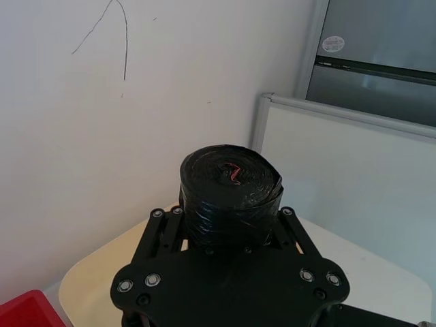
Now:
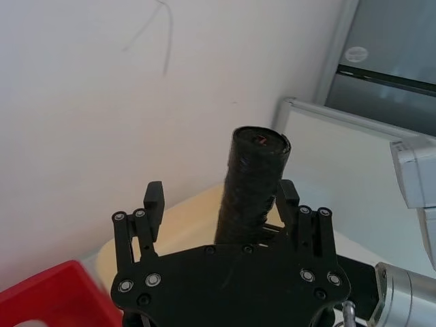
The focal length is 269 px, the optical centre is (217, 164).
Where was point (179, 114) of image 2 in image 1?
[146, 119]
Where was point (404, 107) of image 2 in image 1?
[386, 95]
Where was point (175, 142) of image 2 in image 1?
[145, 149]
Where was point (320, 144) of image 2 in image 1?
[303, 139]
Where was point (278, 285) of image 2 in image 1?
on the gripper
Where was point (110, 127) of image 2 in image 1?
[65, 139]
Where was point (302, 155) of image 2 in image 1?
[286, 152]
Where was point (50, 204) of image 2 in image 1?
[1, 231]
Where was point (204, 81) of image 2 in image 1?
[171, 82]
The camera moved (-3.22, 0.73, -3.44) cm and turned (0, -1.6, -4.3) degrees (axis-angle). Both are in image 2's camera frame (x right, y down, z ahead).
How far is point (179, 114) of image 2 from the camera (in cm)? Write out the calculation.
Match in image 1: (146, 119)
Lens distortion: small
Corrected for the turn = (146, 119) rotated by (0, 1.6, 4.3) degrees = (158, 114)
Shift in x = 158 - 179 = -21 px
Pixels from centre = 158 - 217 = -59 px
Depth = (focal length × move right - pixels from centre × move ahead) / shift = (269 × (-3.22) - (-59) × (-3.44)) / (-21) = (-866.18 - 202.96) / (-21) = -1069.14 / (-21) = 50.9 cm
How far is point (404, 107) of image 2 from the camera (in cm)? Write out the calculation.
Match in image 1: (386, 95)
Lens distortion: small
Corrected for the turn = (386, 95) rotated by (0, 1.6, 4.3) degrees = (401, 107)
Shift in x = 401 - 404 = -3 px, too small to triangulate
Estimated depth ≈ 85.9 cm
